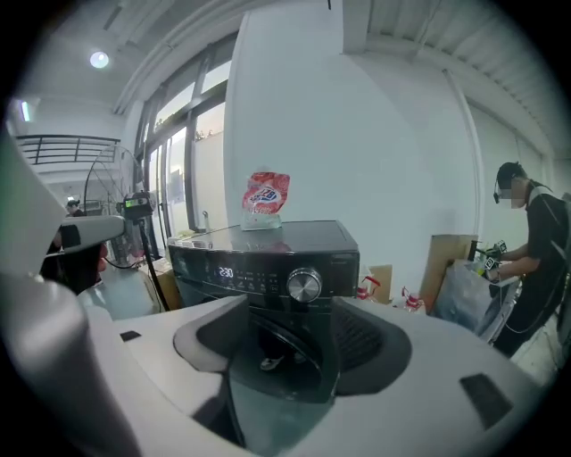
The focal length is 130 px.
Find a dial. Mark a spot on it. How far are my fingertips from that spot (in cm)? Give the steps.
Where the fingertips would meet: pixel (279, 293), depth ≈ 10.7 cm
Dial: pixel (305, 284), depth ≈ 23.7 cm
Ahead = object depth - fingertip depth = 23.7 - 10.7 = 13.0 cm
Right of the fingertips ≈ 4.0 cm
Down from the fingertips ≈ 4.6 cm
Total distance = √(ahead² + right² + down²) = √(13.0² + 4.0² + 4.6²) = 14.4 cm
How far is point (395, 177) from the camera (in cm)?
79.0
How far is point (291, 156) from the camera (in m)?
0.964
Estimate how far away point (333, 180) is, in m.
0.921
